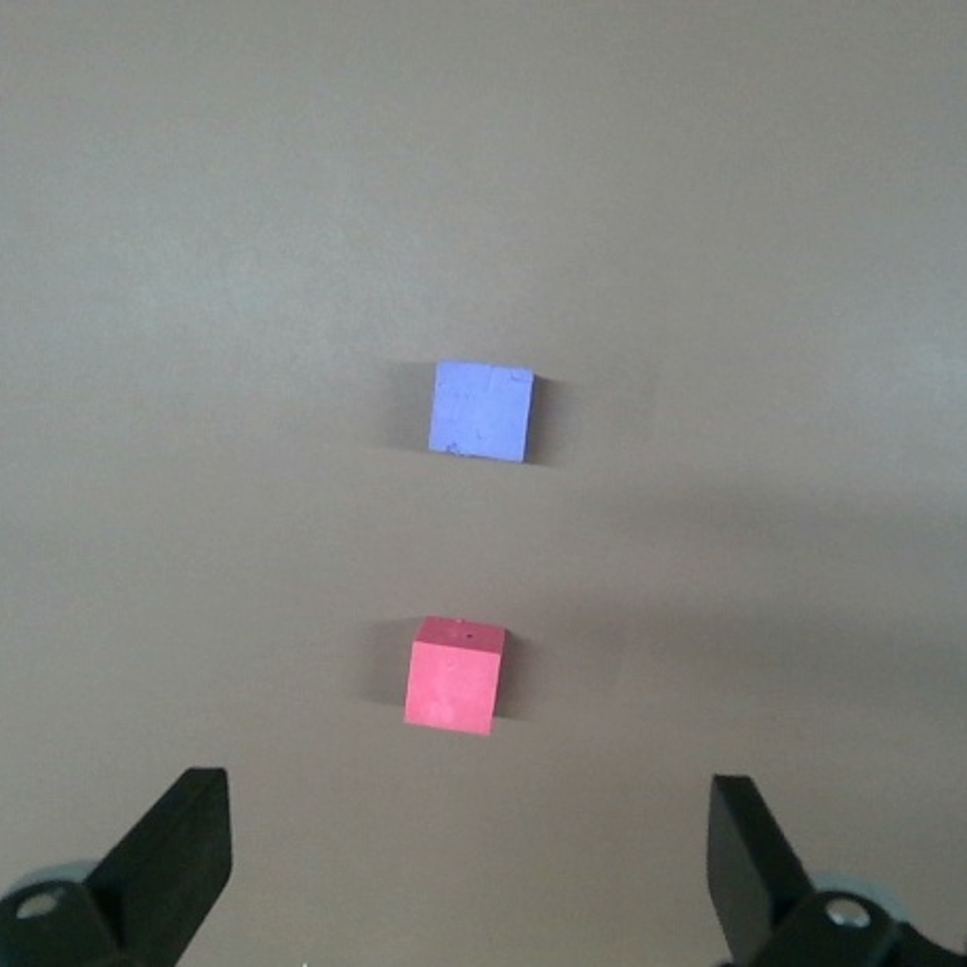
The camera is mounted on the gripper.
the pinkish-red cube at (455, 675) - width: 62 mm
distance from the pinkish-red cube at (455, 675) to the purple-blue cube at (484, 408): 180 mm
